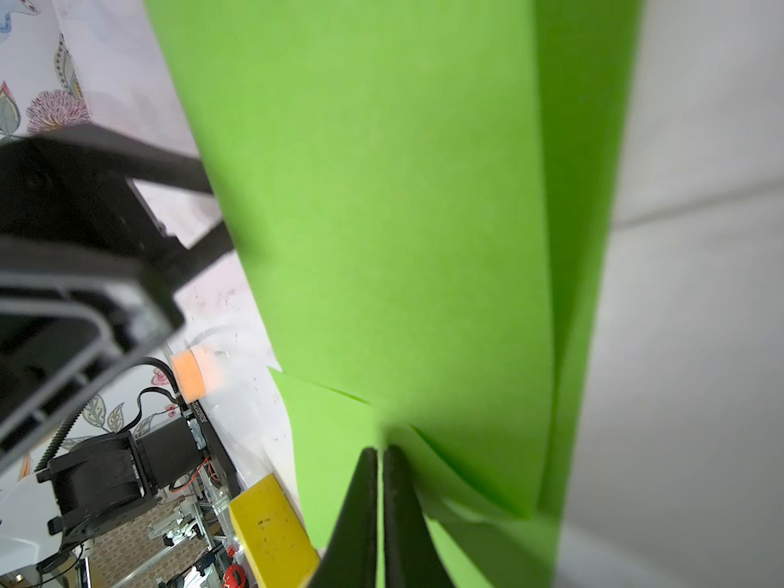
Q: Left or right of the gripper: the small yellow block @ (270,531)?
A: I'd say left.
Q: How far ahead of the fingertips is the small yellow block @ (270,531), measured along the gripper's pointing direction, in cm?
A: Around 5.0 cm to go.
